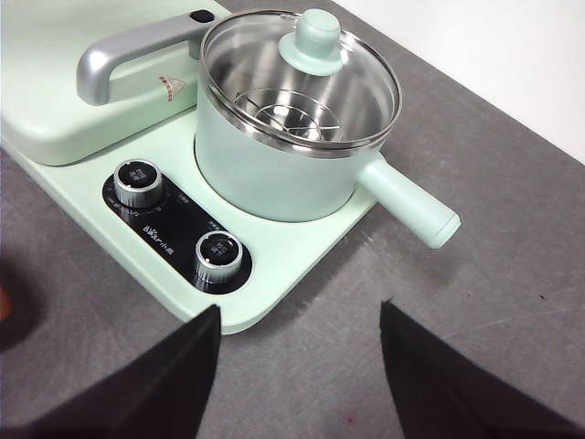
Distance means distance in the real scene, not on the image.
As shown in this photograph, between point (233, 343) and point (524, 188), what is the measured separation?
16.89 inches

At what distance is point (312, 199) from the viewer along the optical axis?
0.32 meters

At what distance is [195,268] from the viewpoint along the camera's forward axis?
29.1 centimetres

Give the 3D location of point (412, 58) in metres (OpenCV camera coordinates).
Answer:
(0.181, -0.256, 0.665)

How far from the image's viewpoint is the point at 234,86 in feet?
1.14

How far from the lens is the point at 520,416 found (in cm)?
6.8

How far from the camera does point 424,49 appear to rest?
0.67 metres

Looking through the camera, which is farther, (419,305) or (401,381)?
(419,305)

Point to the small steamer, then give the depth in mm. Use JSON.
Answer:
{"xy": [292, 137], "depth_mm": 269}

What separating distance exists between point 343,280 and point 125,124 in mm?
232

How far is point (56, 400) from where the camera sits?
0.28m

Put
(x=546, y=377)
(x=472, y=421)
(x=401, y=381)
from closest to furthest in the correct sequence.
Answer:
(x=472, y=421) < (x=401, y=381) < (x=546, y=377)

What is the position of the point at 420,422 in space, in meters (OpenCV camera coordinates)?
(0.027, 0.046, 0.092)

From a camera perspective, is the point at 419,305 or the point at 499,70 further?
the point at 499,70

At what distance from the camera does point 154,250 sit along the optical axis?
0.29 meters

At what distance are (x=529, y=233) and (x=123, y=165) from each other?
44.8 centimetres

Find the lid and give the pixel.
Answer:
[302,78]

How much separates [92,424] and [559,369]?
1.449 ft

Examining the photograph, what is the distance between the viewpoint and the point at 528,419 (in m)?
0.07
